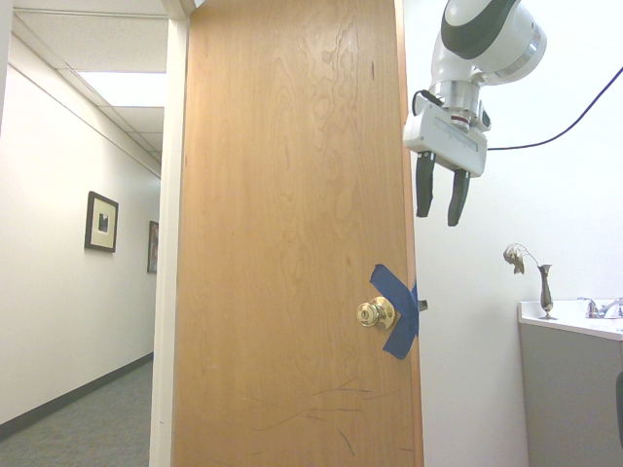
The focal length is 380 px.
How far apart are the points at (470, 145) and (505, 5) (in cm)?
22.7
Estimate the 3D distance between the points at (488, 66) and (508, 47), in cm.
3.9
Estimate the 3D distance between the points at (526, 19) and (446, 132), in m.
0.178
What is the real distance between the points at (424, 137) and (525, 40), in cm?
18.7
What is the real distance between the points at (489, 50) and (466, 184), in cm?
21.7
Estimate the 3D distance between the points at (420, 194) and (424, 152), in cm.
6.5
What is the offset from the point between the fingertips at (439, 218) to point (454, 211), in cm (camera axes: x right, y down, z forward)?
3.4, -1.3, 2.6
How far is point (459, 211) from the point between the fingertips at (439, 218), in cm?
4.7
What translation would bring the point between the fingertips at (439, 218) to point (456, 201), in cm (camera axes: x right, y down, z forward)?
3.7, -3.0, 2.6
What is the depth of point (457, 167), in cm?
67.8
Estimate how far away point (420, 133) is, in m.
0.572
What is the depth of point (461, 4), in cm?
51.3
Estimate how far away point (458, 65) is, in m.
0.619
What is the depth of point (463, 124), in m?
0.624
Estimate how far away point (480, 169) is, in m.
0.679
